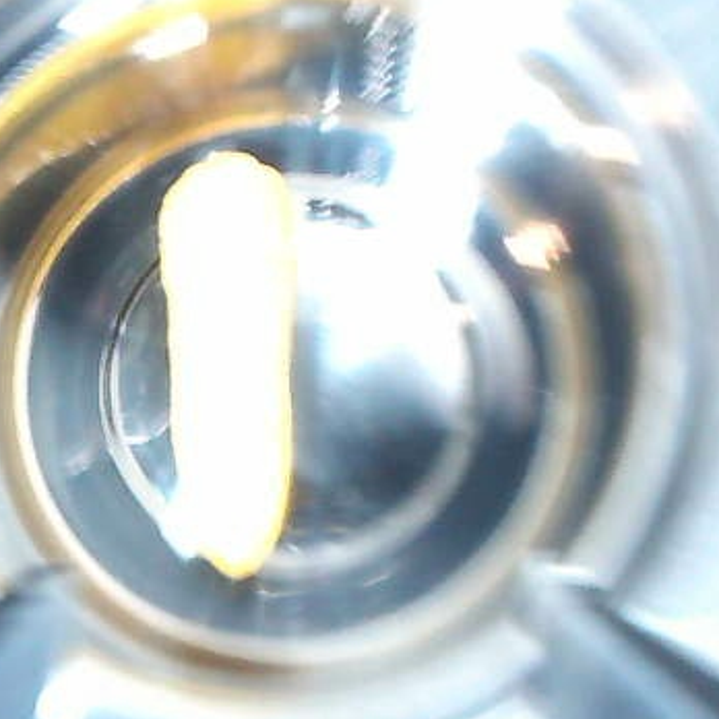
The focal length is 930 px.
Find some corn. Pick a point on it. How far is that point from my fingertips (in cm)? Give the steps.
Where the fingertips would meet: at (321, 629), depth: about 12.3 cm
Corn: at (228, 358), depth: about 29.9 cm
Forward = object depth - fingertip depth = 29.9 - 12.3 = 17.6 cm
Right of the fingertips: about -2.9 cm
Down from the fingertips: about -4.5 cm
Total distance = sqrt(forward^2 + right^2 + down^2) = sqrt(17.6^2 + (-2.9)^2 + (-4.5)^2) = 18.4 cm
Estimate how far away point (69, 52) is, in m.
0.28
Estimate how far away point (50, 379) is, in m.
0.32
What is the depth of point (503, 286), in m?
0.33
